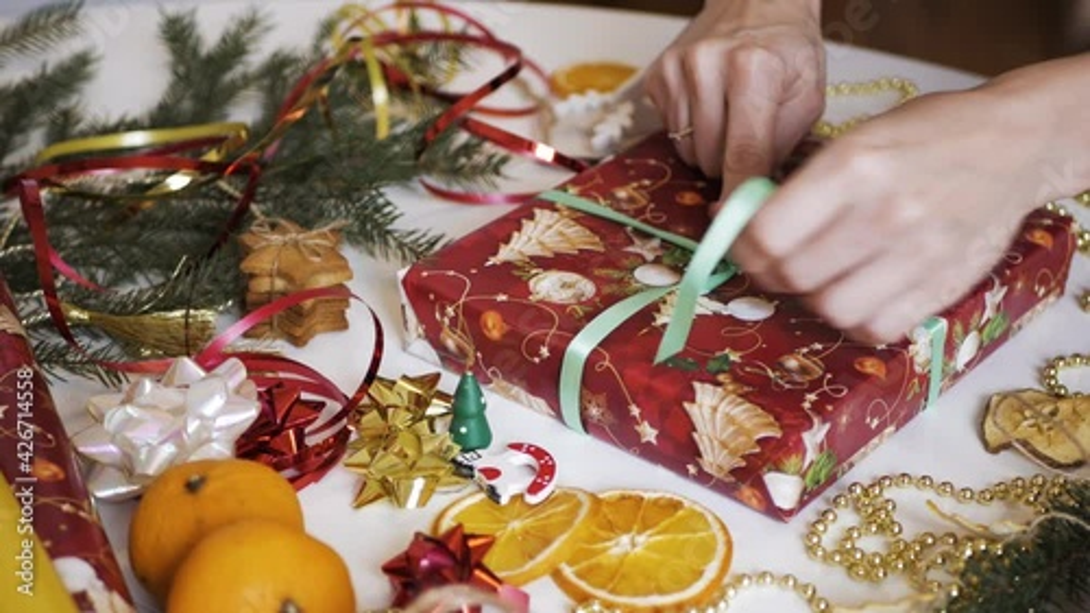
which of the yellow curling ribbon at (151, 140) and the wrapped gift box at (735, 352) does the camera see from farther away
The yellow curling ribbon.
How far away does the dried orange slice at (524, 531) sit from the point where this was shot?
~86.7 centimeters.
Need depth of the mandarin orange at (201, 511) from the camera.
~81.6 centimeters.
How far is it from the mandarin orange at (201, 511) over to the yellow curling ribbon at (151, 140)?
~33.7 centimeters.
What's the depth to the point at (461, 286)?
~96.2 centimeters.
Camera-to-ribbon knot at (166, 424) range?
~87.9 centimeters.
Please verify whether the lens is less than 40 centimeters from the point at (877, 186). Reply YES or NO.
NO.
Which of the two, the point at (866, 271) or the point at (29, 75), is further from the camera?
The point at (29, 75).
